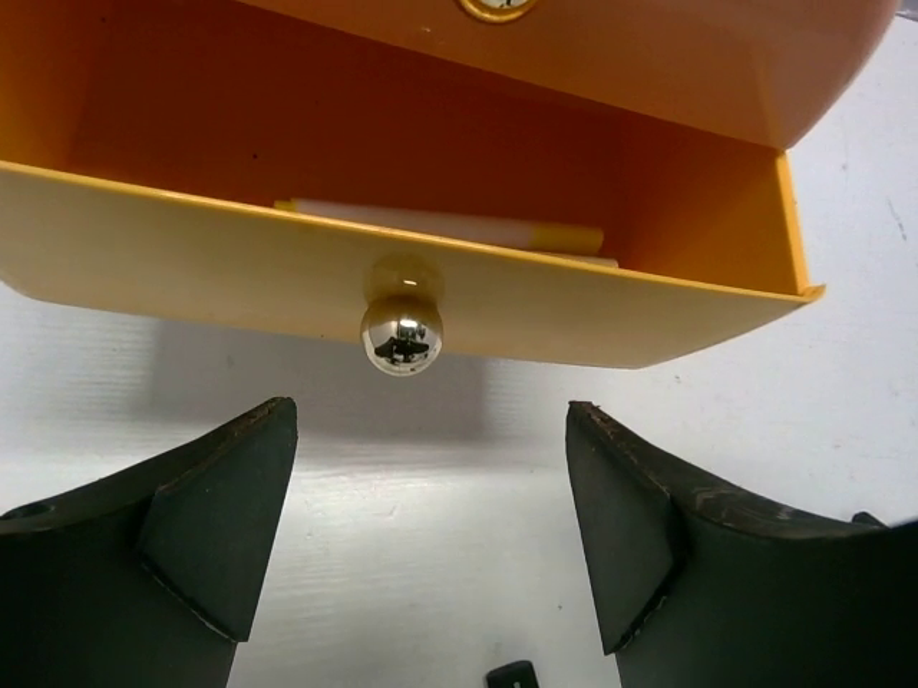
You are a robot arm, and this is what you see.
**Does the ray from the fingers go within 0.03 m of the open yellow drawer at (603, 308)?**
no

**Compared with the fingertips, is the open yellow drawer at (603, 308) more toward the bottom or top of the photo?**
top

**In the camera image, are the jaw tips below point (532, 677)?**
no

